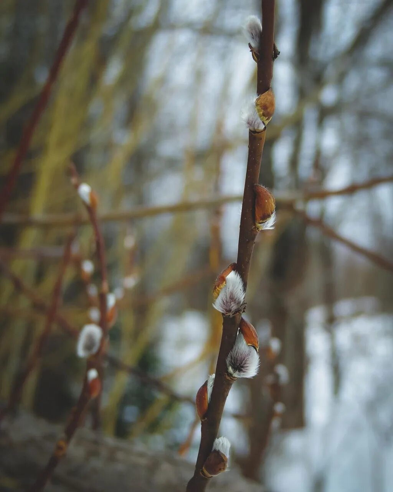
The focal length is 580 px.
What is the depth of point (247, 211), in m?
0.140
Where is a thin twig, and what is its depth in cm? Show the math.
Position in the image: (241, 255)
Opposite edges: (203, 489), (273, 0)
Span in the image = √((273 - 203)² + (489 - 0)²) = 494 px
True span ≈ 11.9 cm
Distance = focal length × true span / span in the image = 580 × 11.9 / 494 = 14.0 cm
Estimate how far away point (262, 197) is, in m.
0.138
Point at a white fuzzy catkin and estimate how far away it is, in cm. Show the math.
Position in the image: (231, 295)
Opposite edges: (225, 314), (238, 273)
Span in the image = √((238 - 225)² + (314 - 273)²) = 43 px
True span ≈ 1.0 cm
Distance = focal length × true span / span in the image = 580 × 1.0 / 43 = 13.5 cm
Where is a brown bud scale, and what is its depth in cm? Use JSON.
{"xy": [263, 204], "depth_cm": 13.7}
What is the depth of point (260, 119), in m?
0.136
